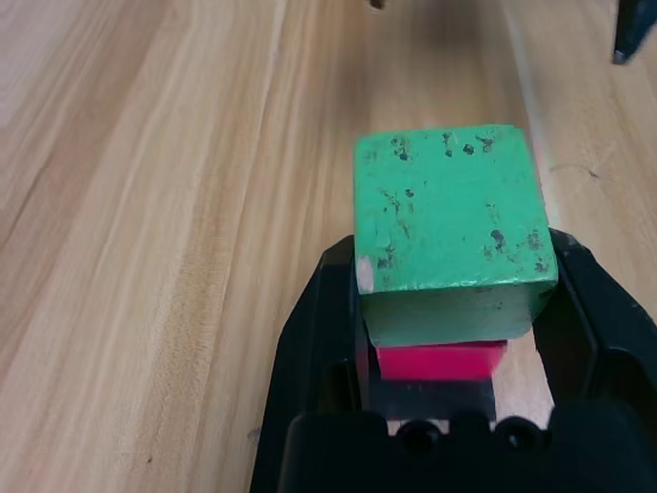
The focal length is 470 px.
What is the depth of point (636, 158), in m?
0.226
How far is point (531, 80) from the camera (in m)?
0.258
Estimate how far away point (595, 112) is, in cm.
24.3
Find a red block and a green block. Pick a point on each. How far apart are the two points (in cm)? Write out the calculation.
Red block: pixel (464, 361), depth ≈ 15.3 cm
Green block: pixel (456, 261), depth ≈ 9.5 cm
Gap across the image ≈ 3.9 cm
Depth gap = 15.3 - 9.5 = 5.8 cm
Total distance = √(gap across the image² + depth gap²) = √(3.9² + 5.8²) = 7.0 cm
